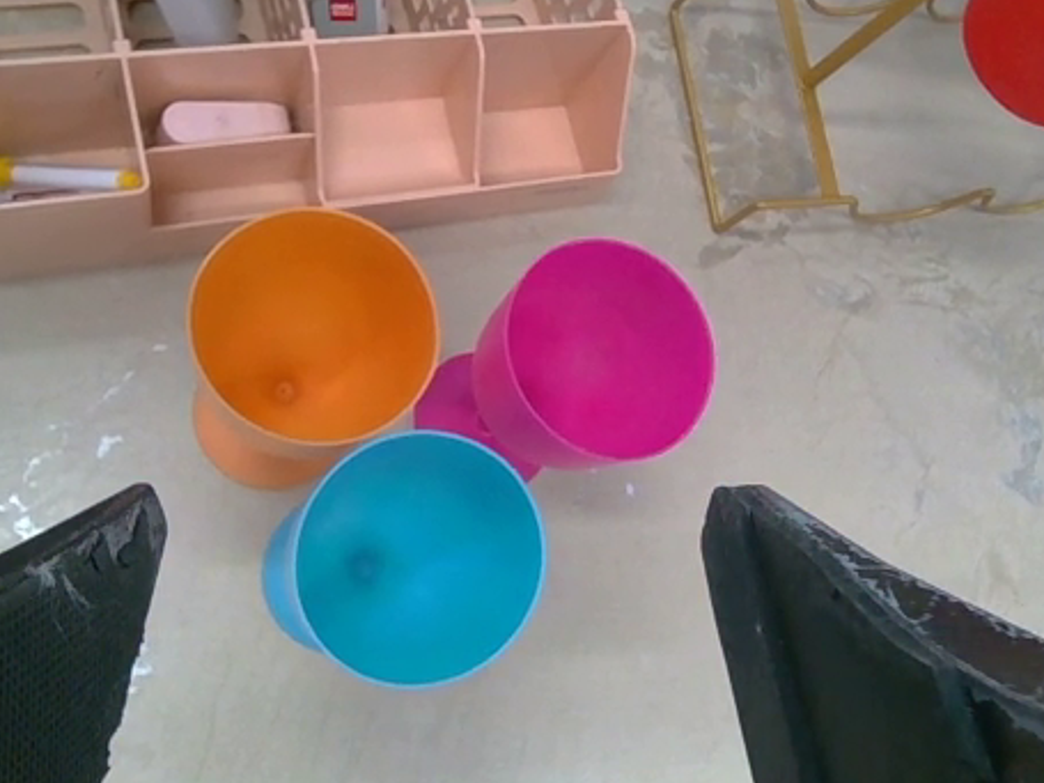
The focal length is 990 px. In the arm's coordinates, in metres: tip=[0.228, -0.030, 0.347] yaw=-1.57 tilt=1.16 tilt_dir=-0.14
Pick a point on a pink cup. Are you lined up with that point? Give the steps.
Pink cup: pixel (595, 352)
Where the gripper would land if lowered vertically: (269, 597)
Error right in the image ~ 0.126 m
Error up in the image ~ 0.102 m
Image right, in the arm's axes = (cos(yaw), sin(yaw)) = (cos(-1.57), sin(-1.57)) = (0.001, -1.000)
Image up, in the arm's axes = (-sin(yaw), cos(yaw)) = (1.000, 0.001)
Move = error right * image right + error up * image up = 0.126 * (0.001, -1.000) + 0.102 * (1.000, 0.001) = (0.102, -0.126) m
New position = tip + move = (0.228, -0.030) + (0.102, -0.126) = (0.330, -0.156) m
Distance to move = sqrt(0.102**2 + (-0.126)**2) = 0.162 m
Lined up (within 0.02 m)? 0.162 >= 0.02, so no
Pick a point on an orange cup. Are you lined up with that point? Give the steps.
Orange cup: pixel (310, 329)
Where the gripper would land if lowered vertically: (269, 597)
Error right in the image ~ 0.004 m
Error up in the image ~ 0.104 m
Image right, in the arm's axes = (cos(yaw), sin(yaw)) = (cos(-1.57), sin(-1.57)) = (0.001, -1.000)
Image up, in the arm's axes = (-sin(yaw), cos(yaw)) = (1.000, 0.001)
Move = error right * image right + error up * image up = 0.004 * (0.001, -1.000) + 0.104 * (1.000, 0.001) = (0.104, -0.004) m
New position = tip + move = (0.228, -0.030) + (0.104, -0.004) = (0.332, -0.034) m
Distance to move = sqrt(0.104**2 + (-0.004)**2) = 0.104 m
Lined up (within 0.02 m)? 0.104 >= 0.02, so no
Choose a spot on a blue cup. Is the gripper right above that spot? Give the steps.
Blue cup: pixel (416, 559)
Where the gripper would land if lowered vertically: (269, 597)
Error right in the image ~ 0.054 m
Error up in the image ~ 0.014 m
Image right, in the arm's axes = (cos(yaw), sin(yaw)) = (cos(-1.57), sin(-1.57)) = (0.001, -1.000)
Image up, in the arm's axes = (-sin(yaw), cos(yaw)) = (1.000, 0.001)
Move = error right * image right + error up * image up = 0.054 * (0.001, -1.000) + 0.014 * (1.000, 0.001) = (0.014, -0.054) m
New position = tip + move = (0.228, -0.030) + (0.014, -0.054) = (0.242, -0.084) m
Distance to move = sqrt(0.014**2 + (-0.054)**2) = 0.056 m
Lined up (within 0.02 m)? 0.056 >= 0.02, so no
